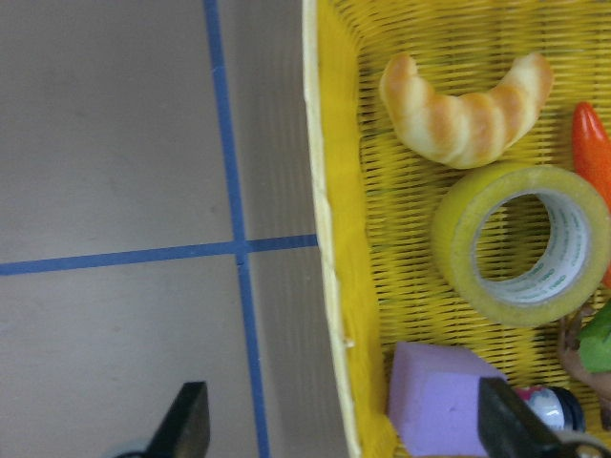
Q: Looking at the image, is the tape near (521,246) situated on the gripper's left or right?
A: That's right.
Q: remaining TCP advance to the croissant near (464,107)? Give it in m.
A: Estimated 0.148 metres.
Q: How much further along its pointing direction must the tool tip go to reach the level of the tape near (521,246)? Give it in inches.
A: Approximately 7.7 inches.
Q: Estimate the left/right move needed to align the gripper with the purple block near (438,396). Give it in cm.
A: It's 7.5 centimetres to the right.
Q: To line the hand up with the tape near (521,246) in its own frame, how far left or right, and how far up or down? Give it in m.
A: The gripper should go 0.156 metres to the right and 0.025 metres up.
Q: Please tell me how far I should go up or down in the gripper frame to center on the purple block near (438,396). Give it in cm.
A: Move the gripper 6.8 centimetres down.
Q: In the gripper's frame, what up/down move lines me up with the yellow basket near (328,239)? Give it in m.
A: It's 0.041 metres up in the gripper's frame.
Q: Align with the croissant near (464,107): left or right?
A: Right, that's it.
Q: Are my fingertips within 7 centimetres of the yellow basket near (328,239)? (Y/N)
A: N.
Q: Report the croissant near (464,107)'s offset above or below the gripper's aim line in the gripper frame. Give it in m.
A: Go 0.125 metres up.
